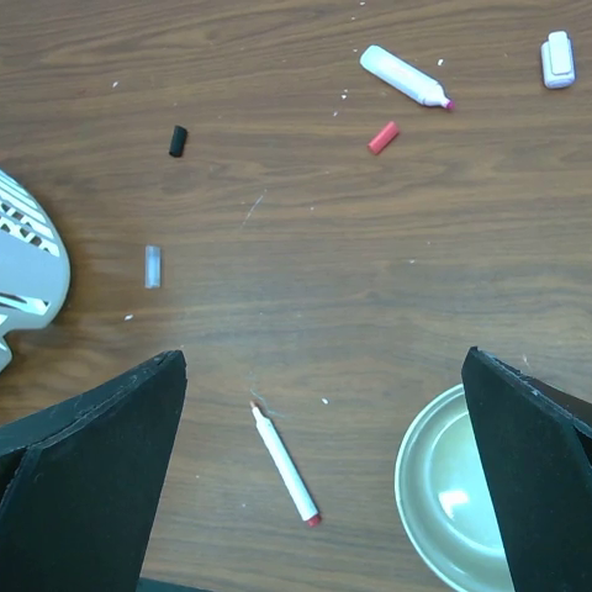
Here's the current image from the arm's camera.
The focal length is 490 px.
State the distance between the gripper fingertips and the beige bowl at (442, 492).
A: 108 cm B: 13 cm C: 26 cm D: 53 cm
C: 26 cm
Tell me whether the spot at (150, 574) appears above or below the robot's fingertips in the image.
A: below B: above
A: below
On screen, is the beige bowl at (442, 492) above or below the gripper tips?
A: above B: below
B: below
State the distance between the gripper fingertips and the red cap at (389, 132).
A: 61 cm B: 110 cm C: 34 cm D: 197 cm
C: 34 cm
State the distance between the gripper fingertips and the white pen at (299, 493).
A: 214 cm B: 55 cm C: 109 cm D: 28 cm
D: 28 cm
